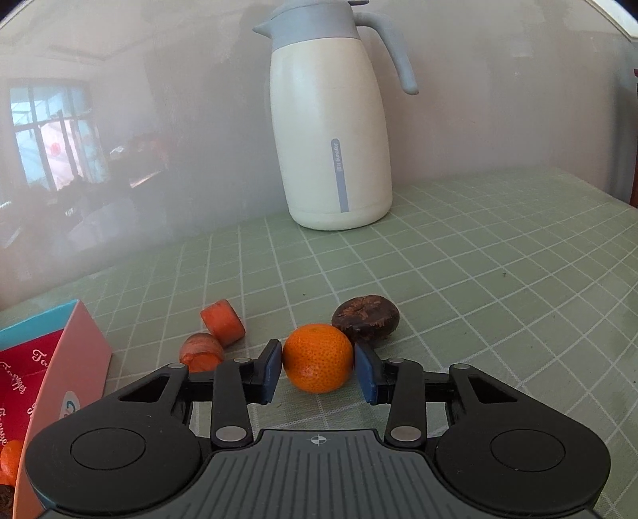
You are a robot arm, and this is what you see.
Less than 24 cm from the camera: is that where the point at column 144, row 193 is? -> no
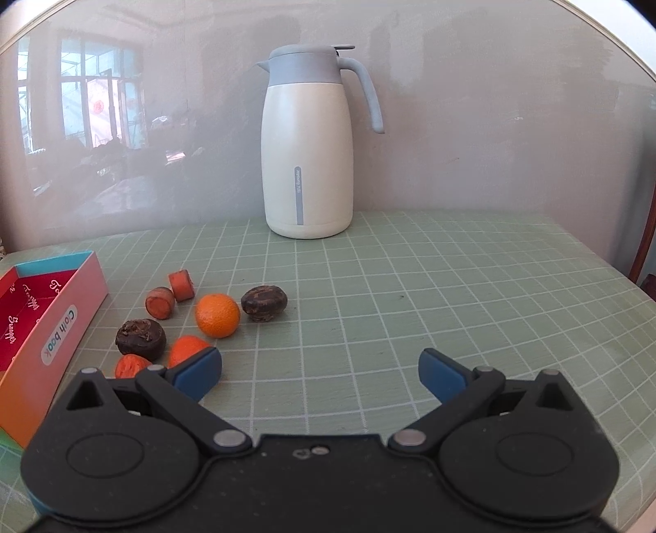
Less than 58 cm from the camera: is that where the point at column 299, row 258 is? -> yes
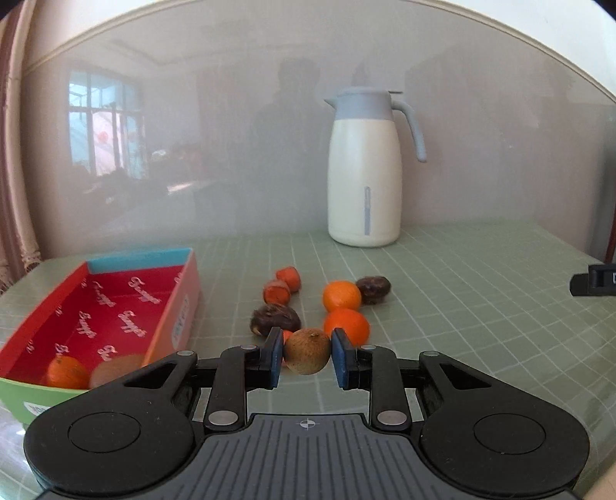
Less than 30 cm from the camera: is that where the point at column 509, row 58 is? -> no
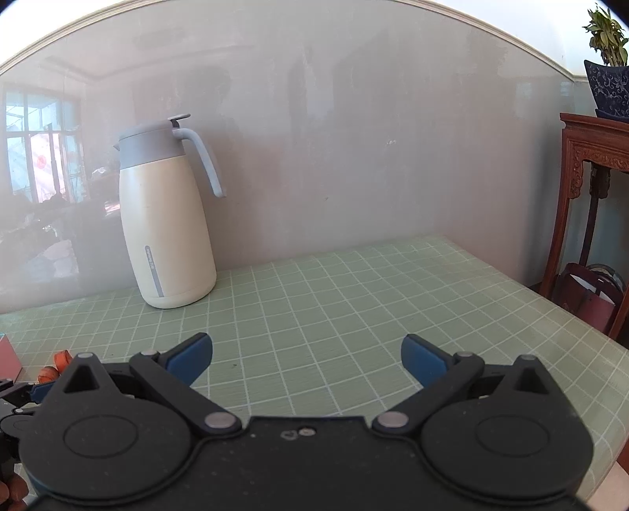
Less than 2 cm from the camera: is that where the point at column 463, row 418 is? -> no
